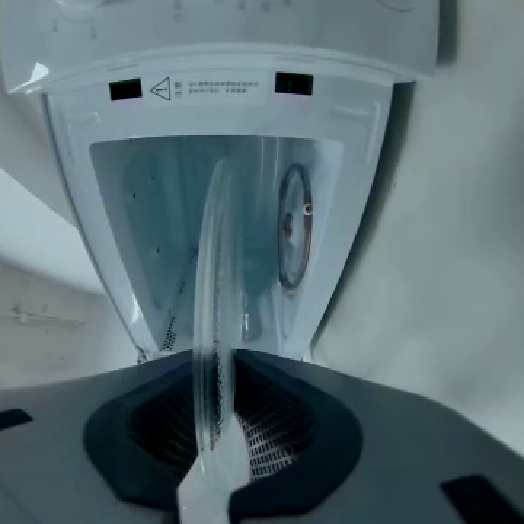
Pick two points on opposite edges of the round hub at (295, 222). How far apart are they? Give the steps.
True span ≈ 16.0 cm
Opposite edges: (293, 289), (297, 165)
Span in the image = sqrt((297 - 293)^2 + (289 - 165)^2) = 124 px
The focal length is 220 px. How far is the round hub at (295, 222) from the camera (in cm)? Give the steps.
Depth = focal length * true span / span in the image = 220 * 16.0 / 124 = 28.4 cm
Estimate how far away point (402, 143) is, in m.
0.123
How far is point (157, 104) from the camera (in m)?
0.119
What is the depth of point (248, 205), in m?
0.451
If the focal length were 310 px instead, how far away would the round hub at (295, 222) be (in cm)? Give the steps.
Depth = focal length * true span / span in the image = 310 * 16.0 / 124 = 40.0 cm
